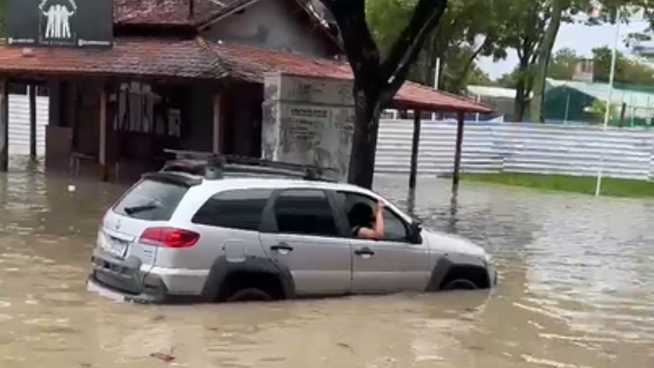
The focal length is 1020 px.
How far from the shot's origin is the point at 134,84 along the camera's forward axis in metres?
27.8

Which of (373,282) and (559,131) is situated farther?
(559,131)

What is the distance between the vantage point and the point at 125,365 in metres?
8.16

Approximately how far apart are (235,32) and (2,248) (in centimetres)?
1425

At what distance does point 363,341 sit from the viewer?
946 cm

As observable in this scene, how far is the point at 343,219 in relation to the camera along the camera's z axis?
35.6 feet

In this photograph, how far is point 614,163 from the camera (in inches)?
1436

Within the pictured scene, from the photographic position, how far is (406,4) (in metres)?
46.0

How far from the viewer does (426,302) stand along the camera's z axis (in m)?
11.3

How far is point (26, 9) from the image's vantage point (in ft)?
86.0

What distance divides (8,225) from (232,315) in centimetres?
823

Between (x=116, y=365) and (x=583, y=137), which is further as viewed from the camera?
(x=583, y=137)

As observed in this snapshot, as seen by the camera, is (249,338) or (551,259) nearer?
(249,338)

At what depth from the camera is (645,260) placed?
57.1ft

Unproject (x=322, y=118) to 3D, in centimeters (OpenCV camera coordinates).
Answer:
(-8, -130, 2006)

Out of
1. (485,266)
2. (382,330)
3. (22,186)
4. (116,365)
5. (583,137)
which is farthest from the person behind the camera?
(583,137)

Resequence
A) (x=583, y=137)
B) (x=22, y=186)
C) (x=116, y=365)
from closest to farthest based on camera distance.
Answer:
(x=116, y=365)
(x=22, y=186)
(x=583, y=137)

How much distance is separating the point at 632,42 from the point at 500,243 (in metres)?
35.7

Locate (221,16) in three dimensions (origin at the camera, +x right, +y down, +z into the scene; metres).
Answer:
(-2.73, -4.32, 26.38)

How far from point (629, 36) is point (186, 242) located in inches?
1799

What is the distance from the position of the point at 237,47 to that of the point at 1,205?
8.80 m

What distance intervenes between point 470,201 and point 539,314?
1526 cm

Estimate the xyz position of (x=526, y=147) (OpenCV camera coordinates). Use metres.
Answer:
(7.19, -1.32, 36.84)
